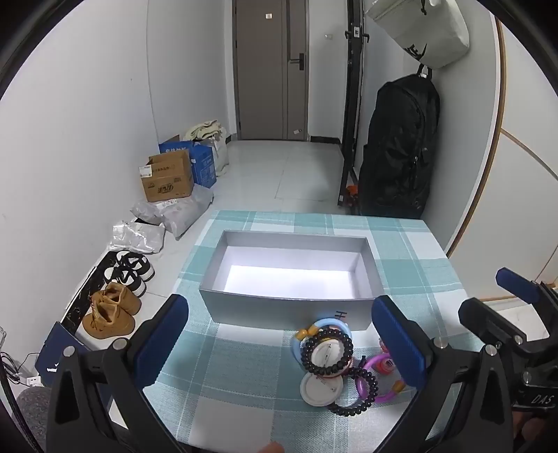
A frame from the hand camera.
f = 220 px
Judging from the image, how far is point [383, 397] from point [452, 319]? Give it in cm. 15.8
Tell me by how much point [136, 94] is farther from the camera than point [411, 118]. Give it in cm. 42.5
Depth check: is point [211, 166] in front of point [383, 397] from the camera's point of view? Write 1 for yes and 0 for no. 0
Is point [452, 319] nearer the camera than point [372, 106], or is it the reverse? point [452, 319]
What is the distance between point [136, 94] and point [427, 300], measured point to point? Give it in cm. 142.4
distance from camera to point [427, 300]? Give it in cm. 23.9
